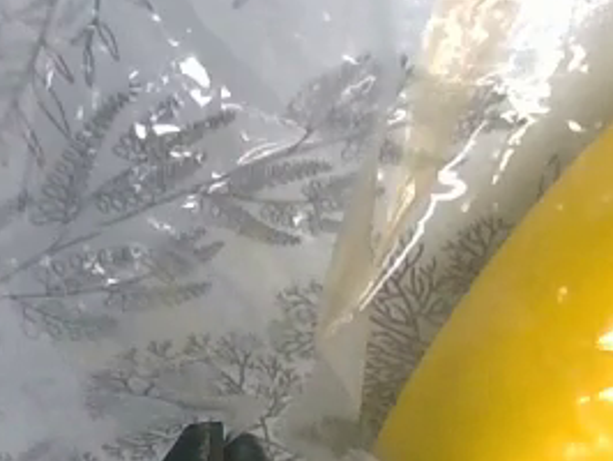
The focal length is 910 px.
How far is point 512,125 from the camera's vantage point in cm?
13.7

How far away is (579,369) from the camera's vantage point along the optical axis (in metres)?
0.129

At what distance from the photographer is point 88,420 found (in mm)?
162

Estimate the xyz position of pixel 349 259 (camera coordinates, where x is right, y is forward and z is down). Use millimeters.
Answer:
(7, 147, 5)

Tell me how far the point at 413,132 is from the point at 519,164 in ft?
0.057

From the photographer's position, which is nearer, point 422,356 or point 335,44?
point 335,44

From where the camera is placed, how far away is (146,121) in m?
0.133

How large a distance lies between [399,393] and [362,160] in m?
0.047

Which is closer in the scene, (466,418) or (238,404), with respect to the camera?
(466,418)

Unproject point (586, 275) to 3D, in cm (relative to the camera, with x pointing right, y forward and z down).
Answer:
(3.9, 12.8, 0.6)

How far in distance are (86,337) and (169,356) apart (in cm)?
1.5

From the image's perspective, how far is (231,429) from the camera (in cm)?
16.5

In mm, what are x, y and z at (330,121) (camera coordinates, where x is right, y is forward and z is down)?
(3, 135, -16)

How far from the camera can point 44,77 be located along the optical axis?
5.06 inches

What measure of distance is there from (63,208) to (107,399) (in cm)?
4.0

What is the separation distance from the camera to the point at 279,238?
14.4cm

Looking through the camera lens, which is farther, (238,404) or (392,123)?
(238,404)

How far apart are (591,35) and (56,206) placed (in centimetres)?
8.1

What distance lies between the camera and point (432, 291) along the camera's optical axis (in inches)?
5.97

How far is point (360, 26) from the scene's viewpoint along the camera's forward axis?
0.420ft

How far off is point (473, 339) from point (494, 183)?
0.079 ft
